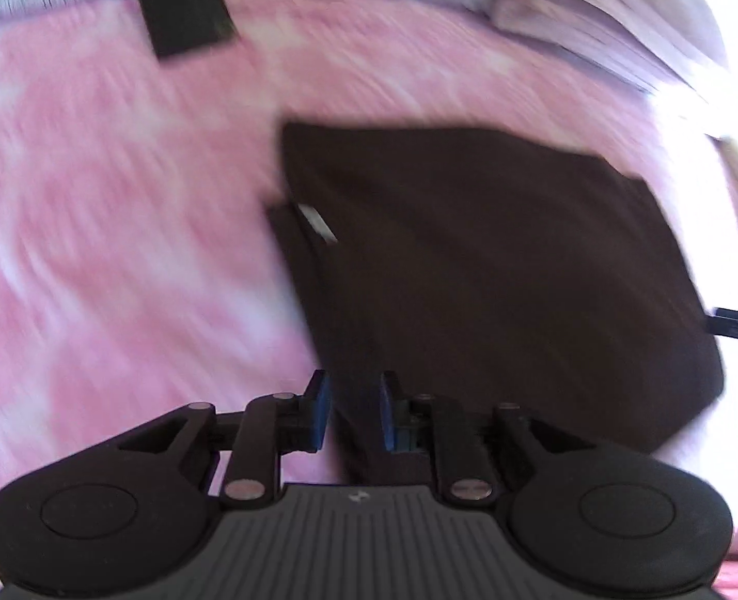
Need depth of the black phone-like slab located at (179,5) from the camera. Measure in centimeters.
I'd say 22.0 cm.
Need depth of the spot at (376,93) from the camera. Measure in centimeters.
I'd say 28.0 cm.
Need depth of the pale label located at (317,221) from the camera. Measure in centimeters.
I'd say 22.4 cm.
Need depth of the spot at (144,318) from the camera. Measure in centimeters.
I'd say 17.5 cm.
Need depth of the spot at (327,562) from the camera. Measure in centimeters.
I'd say 4.6 cm.
